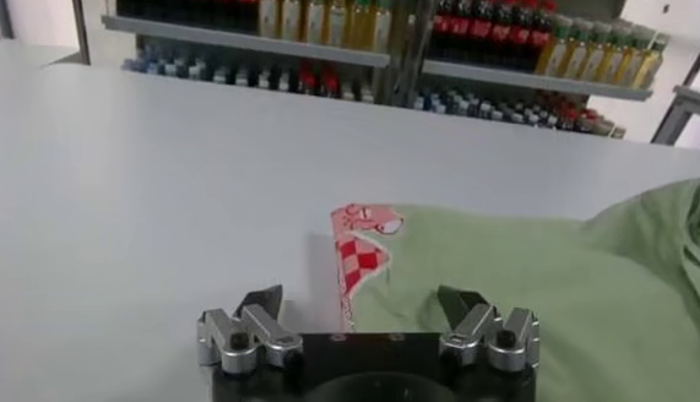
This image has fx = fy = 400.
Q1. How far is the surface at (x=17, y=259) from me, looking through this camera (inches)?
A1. about 8.7 inches

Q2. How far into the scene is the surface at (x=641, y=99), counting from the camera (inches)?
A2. about 56.7 inches

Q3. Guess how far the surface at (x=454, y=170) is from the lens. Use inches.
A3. about 17.2 inches

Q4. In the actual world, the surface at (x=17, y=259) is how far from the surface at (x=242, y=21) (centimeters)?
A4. about 114.1 centimeters

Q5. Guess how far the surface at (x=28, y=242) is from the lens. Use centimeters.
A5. about 23.5 centimeters

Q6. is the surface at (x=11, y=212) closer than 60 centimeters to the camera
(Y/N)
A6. Y

